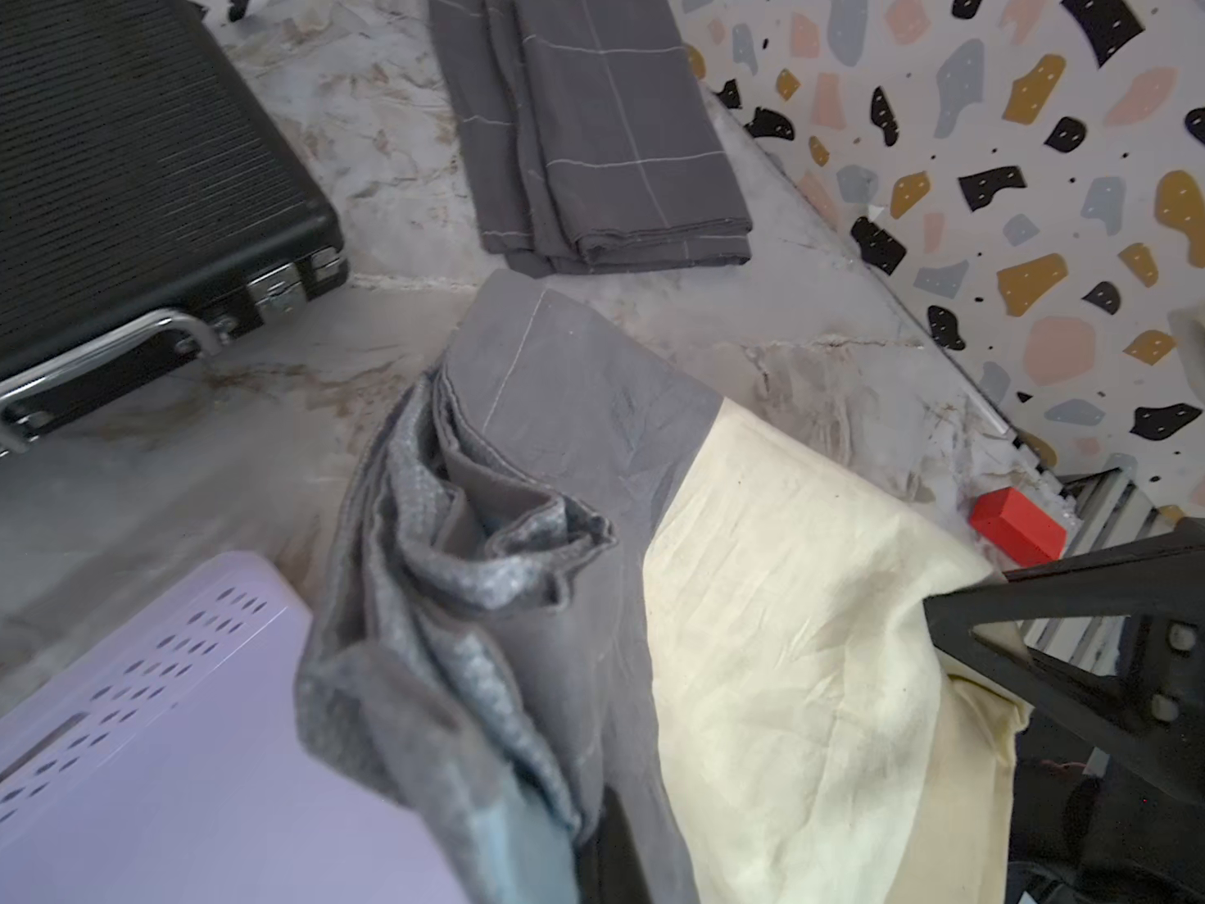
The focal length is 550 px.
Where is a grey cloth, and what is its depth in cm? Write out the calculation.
Position in the image: (600, 175)
Opposite edges: (461, 137), (708, 118)
Size in pixels = sqrt((708 - 461)**2 + (137 - 118)**2) = 248 px
Real size ~ 20.9 cm
Distance = focal length * real size / size in pixels = 550 * 20.9 / 248 = 46.4 cm
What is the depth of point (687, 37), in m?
0.529
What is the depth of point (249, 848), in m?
0.287
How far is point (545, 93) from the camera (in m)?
0.425
